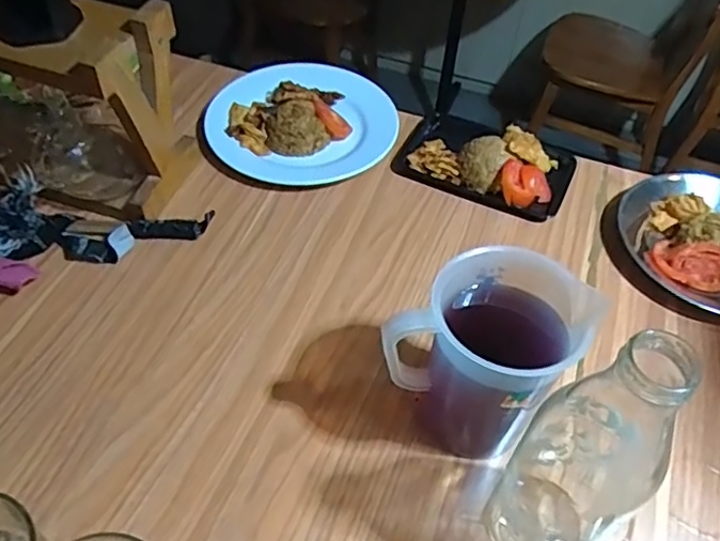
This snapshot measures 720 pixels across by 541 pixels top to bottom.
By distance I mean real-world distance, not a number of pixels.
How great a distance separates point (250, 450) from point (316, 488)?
6.9 centimetres

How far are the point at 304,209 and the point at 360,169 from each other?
3.80 inches

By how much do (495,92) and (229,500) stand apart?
2.433 metres

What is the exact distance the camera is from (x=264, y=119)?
32.09 inches

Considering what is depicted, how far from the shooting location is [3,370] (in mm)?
596

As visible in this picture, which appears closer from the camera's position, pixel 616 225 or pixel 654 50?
pixel 616 225

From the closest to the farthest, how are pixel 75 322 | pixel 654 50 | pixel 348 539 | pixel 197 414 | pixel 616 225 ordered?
pixel 348 539 < pixel 197 414 < pixel 75 322 < pixel 616 225 < pixel 654 50

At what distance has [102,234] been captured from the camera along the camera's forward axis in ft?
2.320

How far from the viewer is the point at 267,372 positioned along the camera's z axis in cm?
60.8

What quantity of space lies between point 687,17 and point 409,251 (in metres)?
1.923

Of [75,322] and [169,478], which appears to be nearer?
[169,478]

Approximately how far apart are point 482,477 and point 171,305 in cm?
35.7

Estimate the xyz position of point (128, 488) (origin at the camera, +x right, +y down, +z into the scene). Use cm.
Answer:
(-19.8, 18.6, 53.0)

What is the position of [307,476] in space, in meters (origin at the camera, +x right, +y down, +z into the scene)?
(-0.046, 0.180, 0.541)

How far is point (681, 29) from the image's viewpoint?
2117 mm

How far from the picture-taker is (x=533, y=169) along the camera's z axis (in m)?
0.769

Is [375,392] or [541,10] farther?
[541,10]

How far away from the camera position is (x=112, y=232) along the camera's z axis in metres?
0.690

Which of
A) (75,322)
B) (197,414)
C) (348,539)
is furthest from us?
(75,322)

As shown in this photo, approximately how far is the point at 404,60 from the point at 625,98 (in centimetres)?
97.1

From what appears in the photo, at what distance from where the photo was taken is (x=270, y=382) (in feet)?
1.971

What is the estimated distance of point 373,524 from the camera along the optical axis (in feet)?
1.702

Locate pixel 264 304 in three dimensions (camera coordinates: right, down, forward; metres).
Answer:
(-0.103, 0.036, 0.664)
